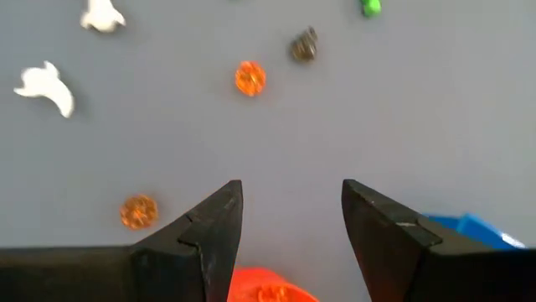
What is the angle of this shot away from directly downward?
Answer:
17°
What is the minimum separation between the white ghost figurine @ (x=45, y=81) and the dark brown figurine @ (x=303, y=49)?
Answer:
15.6 centimeters
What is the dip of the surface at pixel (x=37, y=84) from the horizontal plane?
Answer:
13°
